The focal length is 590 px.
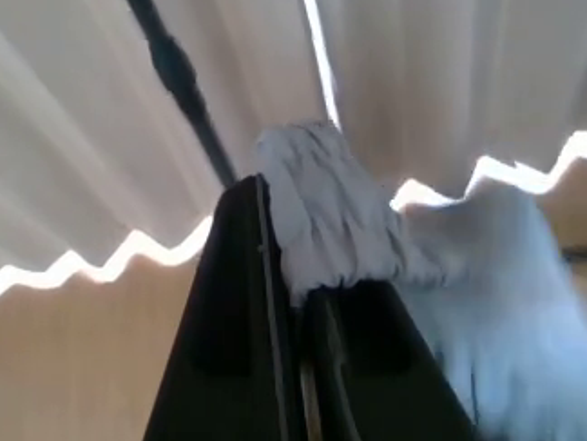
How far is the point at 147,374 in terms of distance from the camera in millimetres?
1255

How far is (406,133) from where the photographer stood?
1081 millimetres

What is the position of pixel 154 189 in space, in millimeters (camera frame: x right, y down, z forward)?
(-274, -61, 1134)

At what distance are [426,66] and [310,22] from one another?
0.753 feet

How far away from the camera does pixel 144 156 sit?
1.048 m

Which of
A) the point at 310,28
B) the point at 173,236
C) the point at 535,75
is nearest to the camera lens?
the point at 310,28

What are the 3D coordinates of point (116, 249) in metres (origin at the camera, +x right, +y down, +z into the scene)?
(-0.423, 0.068, 1.368)

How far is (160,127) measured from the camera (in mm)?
993

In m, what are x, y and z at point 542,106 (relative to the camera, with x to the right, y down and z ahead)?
(0.412, -0.192, 1.036)

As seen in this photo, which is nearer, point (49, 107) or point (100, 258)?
point (49, 107)

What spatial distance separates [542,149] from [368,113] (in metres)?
0.380

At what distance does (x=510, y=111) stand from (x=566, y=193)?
272 mm

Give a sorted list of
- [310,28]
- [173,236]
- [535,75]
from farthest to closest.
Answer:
[173,236] > [535,75] > [310,28]

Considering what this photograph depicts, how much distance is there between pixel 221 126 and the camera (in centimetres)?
99.0

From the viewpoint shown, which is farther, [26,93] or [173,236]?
[173,236]

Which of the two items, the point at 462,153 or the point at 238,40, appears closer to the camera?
the point at 238,40

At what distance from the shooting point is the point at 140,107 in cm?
93.2

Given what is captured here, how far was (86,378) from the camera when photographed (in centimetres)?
127.9

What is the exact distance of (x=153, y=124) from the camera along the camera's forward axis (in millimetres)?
977

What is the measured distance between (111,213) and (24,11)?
574 mm

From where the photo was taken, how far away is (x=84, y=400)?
4.136 feet

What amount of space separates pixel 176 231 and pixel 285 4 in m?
0.675

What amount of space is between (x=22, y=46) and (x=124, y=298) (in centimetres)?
73.0
